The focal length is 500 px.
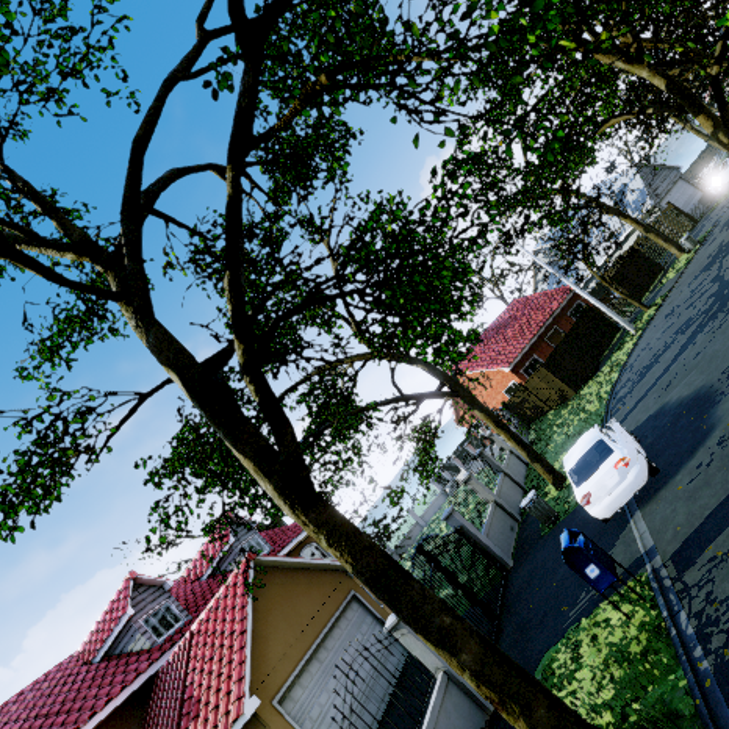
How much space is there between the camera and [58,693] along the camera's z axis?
16932mm

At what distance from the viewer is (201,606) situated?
20339 mm

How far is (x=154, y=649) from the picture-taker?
17447 millimetres

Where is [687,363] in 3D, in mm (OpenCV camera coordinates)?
(9767, -17, 14899)

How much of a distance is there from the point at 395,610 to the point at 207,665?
390 inches

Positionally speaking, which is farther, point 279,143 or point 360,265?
point 279,143

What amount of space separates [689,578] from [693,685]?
200cm

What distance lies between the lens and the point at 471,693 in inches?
375

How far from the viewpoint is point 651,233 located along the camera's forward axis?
3103 centimetres

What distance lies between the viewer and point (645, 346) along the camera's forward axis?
2188 cm

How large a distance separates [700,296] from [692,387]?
881cm

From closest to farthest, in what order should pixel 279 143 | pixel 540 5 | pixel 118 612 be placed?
1. pixel 540 5
2. pixel 279 143
3. pixel 118 612

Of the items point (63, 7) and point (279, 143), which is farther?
point (279, 143)

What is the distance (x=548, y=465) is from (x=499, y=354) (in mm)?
19848

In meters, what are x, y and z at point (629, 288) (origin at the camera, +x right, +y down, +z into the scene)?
(17.16, -4.89, 31.98)

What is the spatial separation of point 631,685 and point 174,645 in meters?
16.3

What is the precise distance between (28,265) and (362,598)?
13.9m

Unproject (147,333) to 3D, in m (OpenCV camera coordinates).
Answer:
(-3.00, -0.42, 7.03)

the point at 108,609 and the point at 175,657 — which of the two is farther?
the point at 108,609

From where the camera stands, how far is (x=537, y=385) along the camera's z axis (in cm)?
2922

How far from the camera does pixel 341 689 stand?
13.4 meters

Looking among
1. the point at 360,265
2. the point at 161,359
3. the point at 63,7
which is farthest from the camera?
the point at 63,7

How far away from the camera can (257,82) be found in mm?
4929
